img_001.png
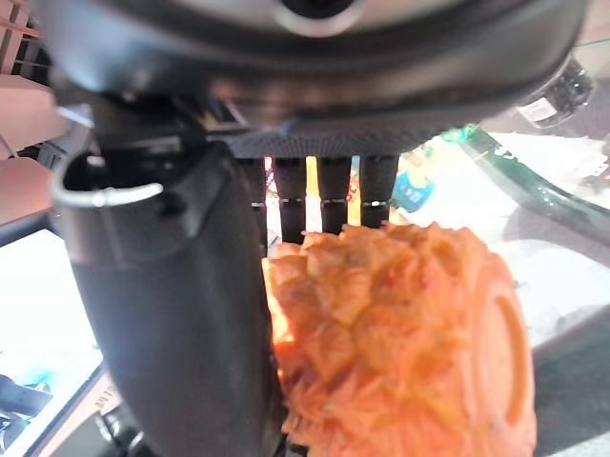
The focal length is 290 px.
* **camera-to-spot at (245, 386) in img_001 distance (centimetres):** 6.9
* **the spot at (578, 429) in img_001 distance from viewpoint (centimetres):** 18.3
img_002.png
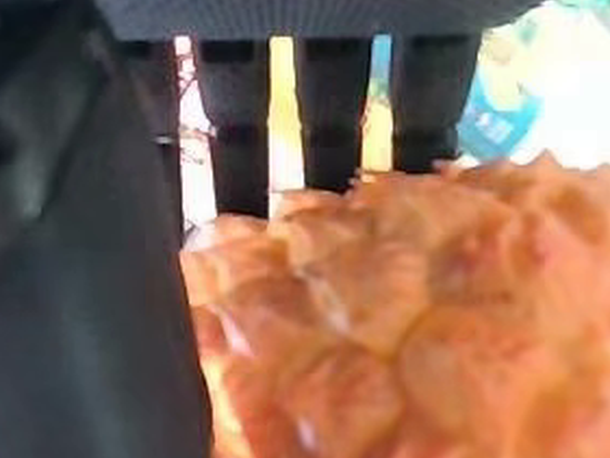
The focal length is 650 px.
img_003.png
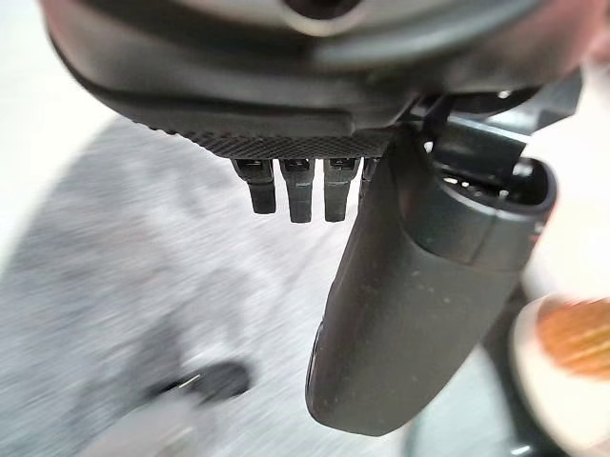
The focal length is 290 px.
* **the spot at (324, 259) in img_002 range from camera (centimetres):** 10.4
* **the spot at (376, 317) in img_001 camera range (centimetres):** 8.3
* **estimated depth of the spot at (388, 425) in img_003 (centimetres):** 8.8
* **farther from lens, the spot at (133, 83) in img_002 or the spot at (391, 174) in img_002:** spot at (391, 174) in img_002
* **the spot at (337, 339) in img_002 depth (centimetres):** 9.7
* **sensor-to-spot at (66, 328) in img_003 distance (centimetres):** 47.4
